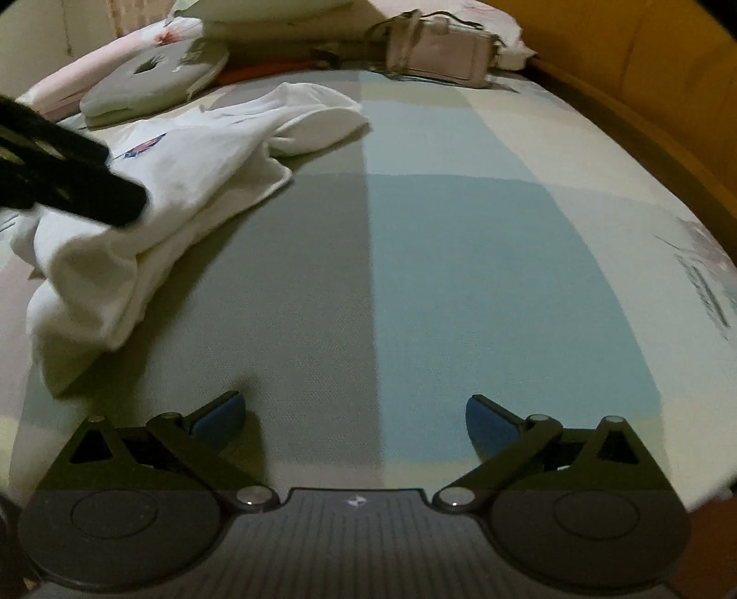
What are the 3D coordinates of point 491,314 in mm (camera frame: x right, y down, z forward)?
(78, -1, 187)

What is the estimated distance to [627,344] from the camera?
6.69 inches

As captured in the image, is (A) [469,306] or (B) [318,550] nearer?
(B) [318,550]

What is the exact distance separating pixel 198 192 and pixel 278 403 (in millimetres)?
145

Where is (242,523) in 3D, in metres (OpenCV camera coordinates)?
(-0.020, 0.036, 0.049)

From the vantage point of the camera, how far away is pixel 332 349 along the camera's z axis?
0.174 metres

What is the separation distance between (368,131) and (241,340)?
0.289 meters

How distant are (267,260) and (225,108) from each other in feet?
1.141

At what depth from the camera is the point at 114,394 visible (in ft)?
0.501

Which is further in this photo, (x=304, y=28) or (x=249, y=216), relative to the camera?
(x=304, y=28)

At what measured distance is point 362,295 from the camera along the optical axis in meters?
0.196

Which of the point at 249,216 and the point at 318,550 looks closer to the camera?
the point at 318,550

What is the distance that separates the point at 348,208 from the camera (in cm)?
24.7

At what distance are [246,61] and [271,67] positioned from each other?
0.103 m

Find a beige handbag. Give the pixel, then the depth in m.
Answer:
(438, 51), 0.502 m

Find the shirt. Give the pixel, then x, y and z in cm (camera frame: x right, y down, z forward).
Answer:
(194, 171), at (-10.9, -9.7, 19.7)

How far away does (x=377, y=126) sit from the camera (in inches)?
14.11

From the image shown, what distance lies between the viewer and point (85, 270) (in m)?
0.135

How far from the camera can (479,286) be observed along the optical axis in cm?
20.1
